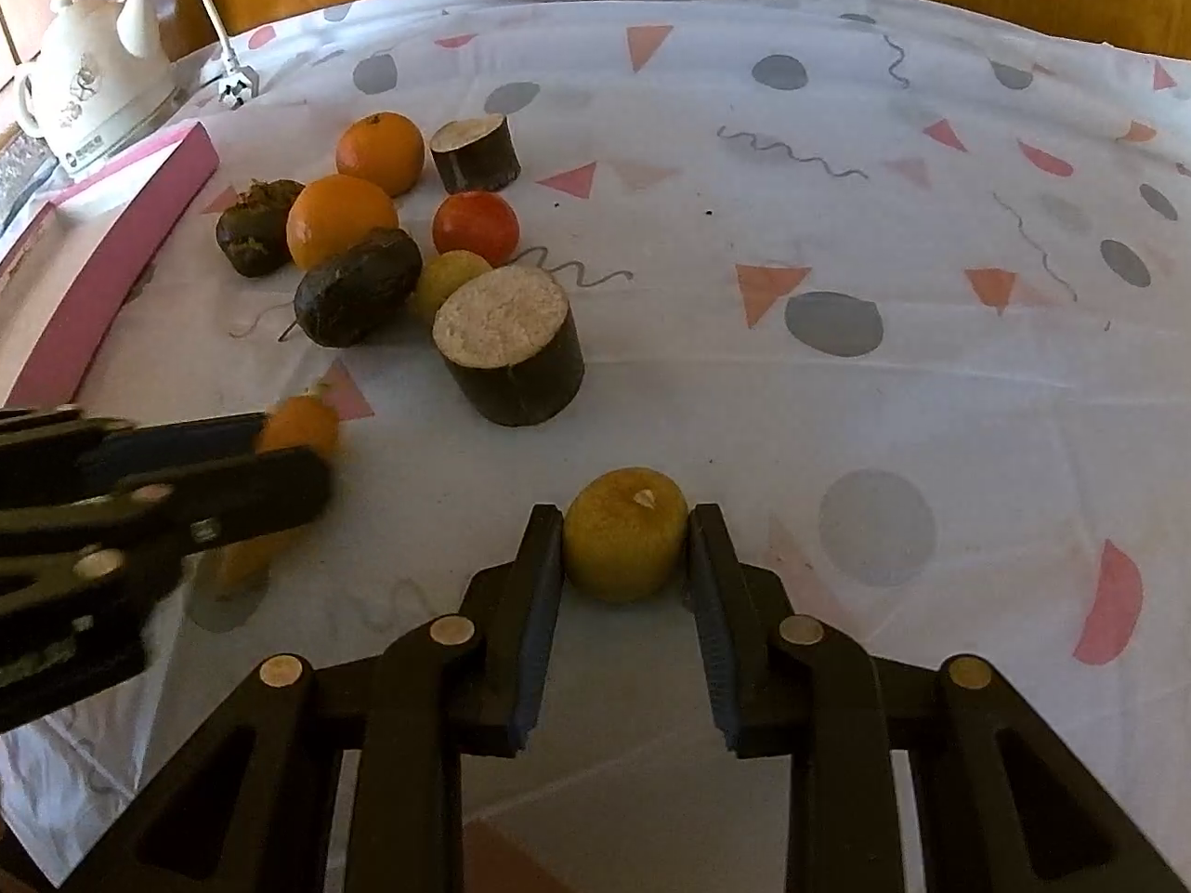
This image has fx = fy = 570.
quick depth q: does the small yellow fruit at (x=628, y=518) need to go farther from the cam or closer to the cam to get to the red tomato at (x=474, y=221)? farther
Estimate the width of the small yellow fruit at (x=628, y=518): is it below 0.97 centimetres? No.
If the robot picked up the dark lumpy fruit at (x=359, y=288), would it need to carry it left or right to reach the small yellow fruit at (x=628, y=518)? right
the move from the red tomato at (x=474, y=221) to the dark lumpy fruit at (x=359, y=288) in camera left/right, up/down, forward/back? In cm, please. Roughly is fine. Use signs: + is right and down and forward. [-2, 3, -3]
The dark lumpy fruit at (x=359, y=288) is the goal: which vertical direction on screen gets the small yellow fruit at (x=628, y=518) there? up
